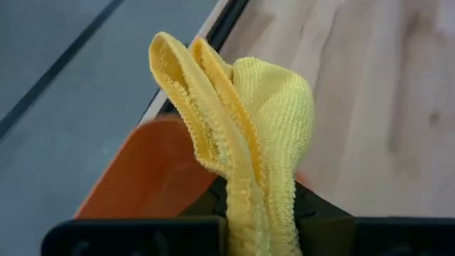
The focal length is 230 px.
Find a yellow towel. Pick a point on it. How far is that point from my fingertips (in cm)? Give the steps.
Where the fingertips would meet: at (250, 170), depth ≈ 11.0 cm
Yellow towel: at (244, 104), depth ≈ 10.0 cm
Ahead = object depth - fingertip depth = 10.0 - 11.0 = -1.0 cm
Right of the fingertips ≈ -0.4 cm
Down from the fingertips ≈ -3.0 cm
Total distance = sqrt(ahead^2 + right^2 + down^2) = sqrt((-1.0)^2 + (-0.4)^2 + (-3.0)^2) = 3.2 cm
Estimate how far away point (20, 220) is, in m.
1.032
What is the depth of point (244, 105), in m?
0.100
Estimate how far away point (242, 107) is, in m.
0.094
